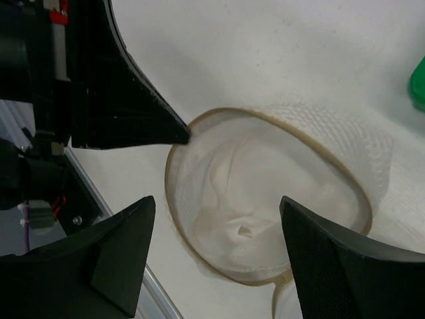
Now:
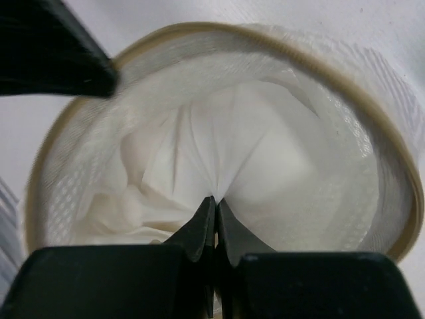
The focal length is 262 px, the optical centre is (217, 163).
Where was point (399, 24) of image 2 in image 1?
[365, 87]
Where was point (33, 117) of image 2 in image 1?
[139, 172]
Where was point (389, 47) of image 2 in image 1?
[362, 101]
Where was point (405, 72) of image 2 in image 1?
[376, 115]
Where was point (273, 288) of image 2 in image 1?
on the gripper
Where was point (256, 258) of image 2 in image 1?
on the gripper
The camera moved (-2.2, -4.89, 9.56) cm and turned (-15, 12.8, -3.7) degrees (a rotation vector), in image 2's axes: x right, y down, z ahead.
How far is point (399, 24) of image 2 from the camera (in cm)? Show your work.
Same point in image 1: (365, 87)
Lens distortion: small
Without the rotation = (365, 87) rotated by (15, -12.8, 3.7) degrees = (313, 25)
Disparity in x = 313 - 399 = -86 px
Pixels from centre = 313 - 217 = 96 px
Depth = (focal length · move right - pixels from centre · move ahead) / disparity = (262 · (-2.2) - 96 · 9.56) / (-86) = (-576.4 - 917.76) / (-86) = -1494.16 / (-86) = 17.4 cm
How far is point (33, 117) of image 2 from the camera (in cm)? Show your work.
Same point in image 1: (139, 172)
Lens distortion: small
Without the rotation = (139, 172) rotated by (15, -12.8, 3.7) degrees = (68, 92)
Disparity in x = 68 - 33 = 35 px
Pixels from centre = 68 - 217 = -149 px
Depth = (focal length · move right - pixels from centre · move ahead) / disparity = (262 · (-2.2) - (-149) · 9.56) / 35 = (-576.4 - (-1424.44)) / 35 = 848.04 / 35 = 24.2 cm
